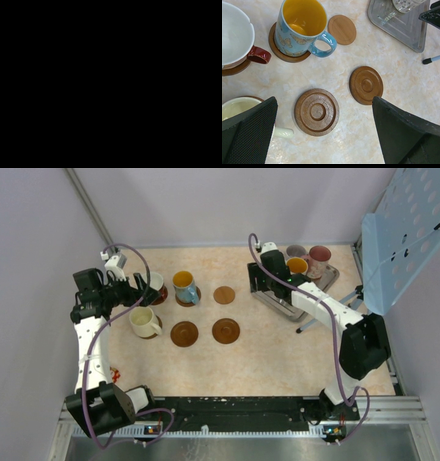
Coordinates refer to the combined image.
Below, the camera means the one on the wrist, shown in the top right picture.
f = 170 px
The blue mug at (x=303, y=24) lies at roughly 374 mm from the camera.
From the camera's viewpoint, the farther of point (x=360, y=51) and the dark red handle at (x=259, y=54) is point (x=360, y=51).
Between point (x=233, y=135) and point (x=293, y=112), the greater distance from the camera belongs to point (x=293, y=112).
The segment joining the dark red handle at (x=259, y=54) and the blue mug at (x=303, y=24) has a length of 140 mm.
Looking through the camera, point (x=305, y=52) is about 396 mm away.
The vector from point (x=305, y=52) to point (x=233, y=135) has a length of 335 mm.
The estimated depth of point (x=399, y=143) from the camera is 97 mm.
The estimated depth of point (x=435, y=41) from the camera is 660 mm.
